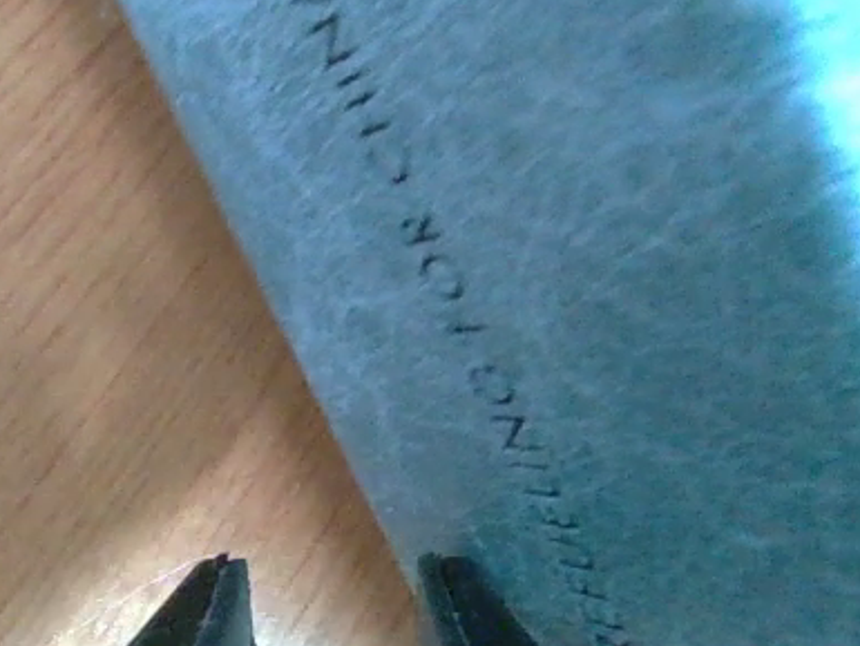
Question: Depth to the light blue cloth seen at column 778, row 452, please.
A. 0.06 meters B. 0.11 meters C. 0.22 meters
Answer: A. 0.06 meters

Question: does the gripper need to shift right to line up with the light blue cloth
A. No B. Yes
Answer: B. Yes

Question: In the camera on the hand, the light blue cloth is how much up or down from the gripper center line?
A. up by 0.04 meters B. down by 0.04 meters
Answer: A. up by 0.04 meters

